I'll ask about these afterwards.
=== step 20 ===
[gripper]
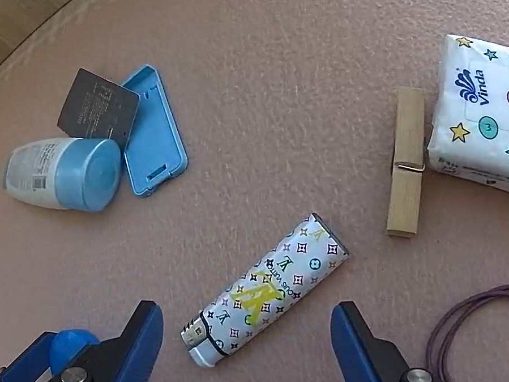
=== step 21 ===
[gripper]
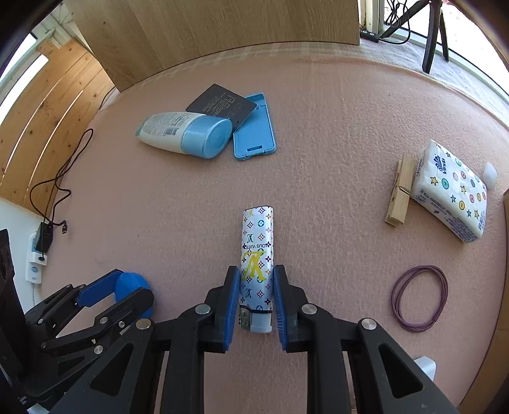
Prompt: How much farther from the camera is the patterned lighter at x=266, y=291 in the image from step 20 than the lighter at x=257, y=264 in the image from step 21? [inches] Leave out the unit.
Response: 0.8

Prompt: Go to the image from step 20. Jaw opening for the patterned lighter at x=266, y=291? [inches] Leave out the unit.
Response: 0.8

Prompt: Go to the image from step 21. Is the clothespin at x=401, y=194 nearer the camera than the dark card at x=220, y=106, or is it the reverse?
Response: clothespin

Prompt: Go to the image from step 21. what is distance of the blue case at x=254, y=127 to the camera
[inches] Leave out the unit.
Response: 6.4

